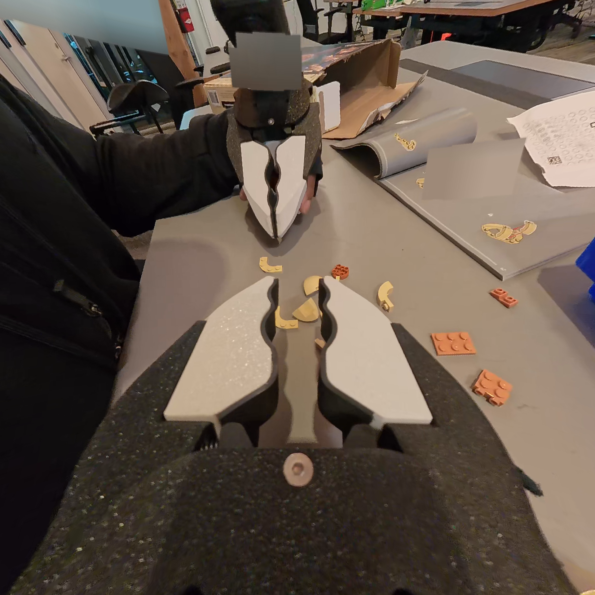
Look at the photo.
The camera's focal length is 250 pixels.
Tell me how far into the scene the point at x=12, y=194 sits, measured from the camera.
17.6 centimeters
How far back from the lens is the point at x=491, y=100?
41.0 centimeters
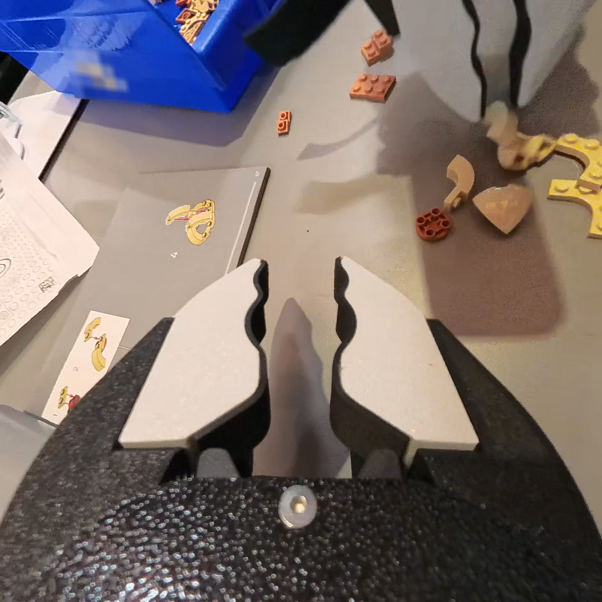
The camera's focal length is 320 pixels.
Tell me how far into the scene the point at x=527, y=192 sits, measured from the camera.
13.3 centimeters
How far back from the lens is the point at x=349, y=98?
19.8 centimeters
